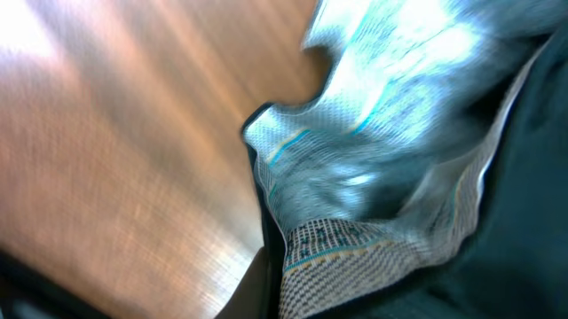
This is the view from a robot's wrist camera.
[request] depth from camera for the spot at pixel (217, 140)
[reply] 0.142 meters
[request] Compute the depth of the spot at pixel (99, 42) in camera coordinates.
[reply] 0.120 meters
[request] For this image, is the spot at pixel (238, 148) less than 0.4 meters away from the camera?
[reply] yes
[request] please estimate depth for the spot at pixel (392, 208)
[reply] 0.165 meters
[request] The spot at pixel (286, 165) — depth?
[reply] 0.148 meters
